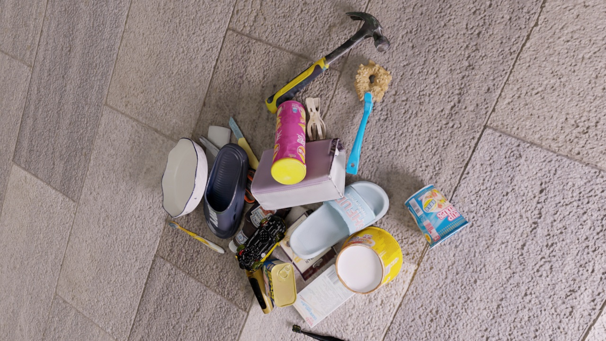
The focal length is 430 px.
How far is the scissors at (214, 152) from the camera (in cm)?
109.9
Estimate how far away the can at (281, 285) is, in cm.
105.1
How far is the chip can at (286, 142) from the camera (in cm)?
95.5
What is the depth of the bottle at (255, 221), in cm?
109.4
